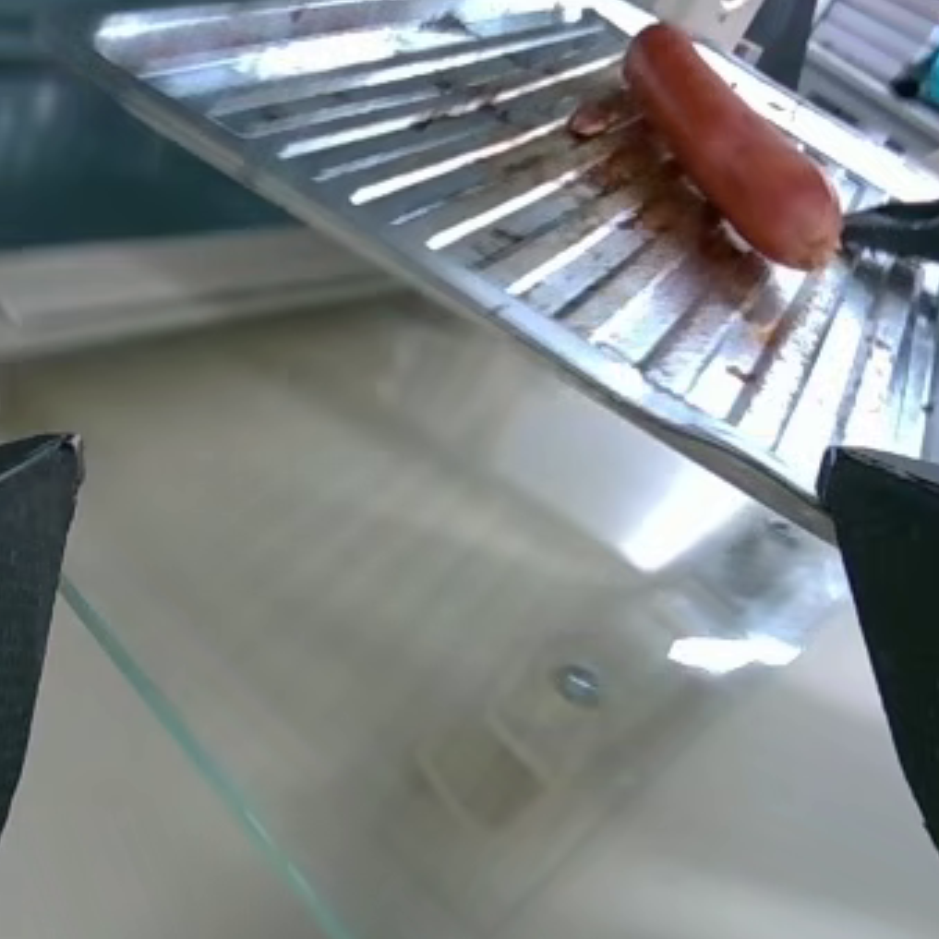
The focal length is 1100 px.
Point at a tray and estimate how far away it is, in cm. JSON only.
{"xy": [397, 114], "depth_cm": 24.5}
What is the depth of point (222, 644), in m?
0.220
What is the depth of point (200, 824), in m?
0.186
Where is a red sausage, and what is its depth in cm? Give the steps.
Pixel: (738, 156)
Opposite edges: (697, 181), (760, 119)
Size in the image = √((760 − 697)² + (181 − 119)²) = 88 px
Physical size ≈ 2.0 cm
Distance = focal length × physical size ÷ size in the image = 1100 × 2.0 ÷ 88 = 25.0 cm
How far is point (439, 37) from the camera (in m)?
0.296
